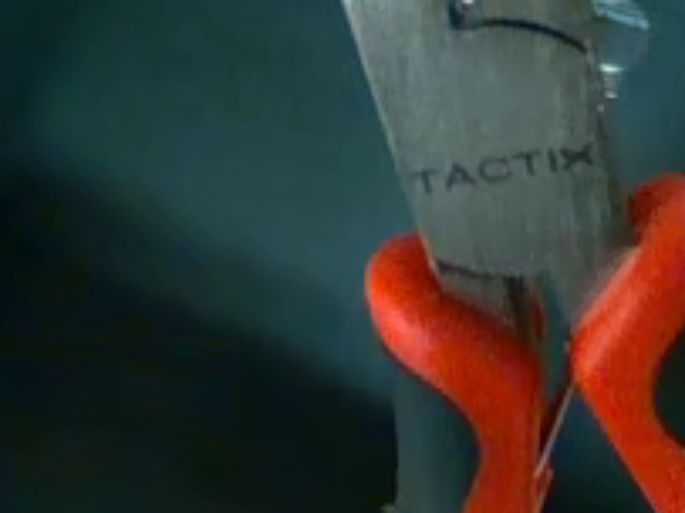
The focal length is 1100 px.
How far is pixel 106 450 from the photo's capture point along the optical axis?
0.29m

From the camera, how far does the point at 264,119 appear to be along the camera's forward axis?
0.963ft

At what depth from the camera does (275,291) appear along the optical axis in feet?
1.00

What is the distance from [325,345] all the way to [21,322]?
0.08 m

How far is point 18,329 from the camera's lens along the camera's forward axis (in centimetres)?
30.8

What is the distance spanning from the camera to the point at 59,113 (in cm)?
30.0

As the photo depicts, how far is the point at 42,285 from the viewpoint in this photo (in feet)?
1.02

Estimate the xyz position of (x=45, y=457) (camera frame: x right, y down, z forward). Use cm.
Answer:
(-7.2, 5.0, 27.5)

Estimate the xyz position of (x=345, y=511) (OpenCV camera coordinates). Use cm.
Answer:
(0.2, 7.3, 31.0)

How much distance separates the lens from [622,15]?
27.2cm

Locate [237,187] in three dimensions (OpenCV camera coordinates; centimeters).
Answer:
(-2.7, -1.8, 29.9)

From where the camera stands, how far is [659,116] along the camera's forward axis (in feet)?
0.91

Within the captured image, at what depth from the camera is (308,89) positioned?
0.29 meters

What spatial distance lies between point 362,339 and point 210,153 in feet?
0.21

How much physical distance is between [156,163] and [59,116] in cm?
2.8
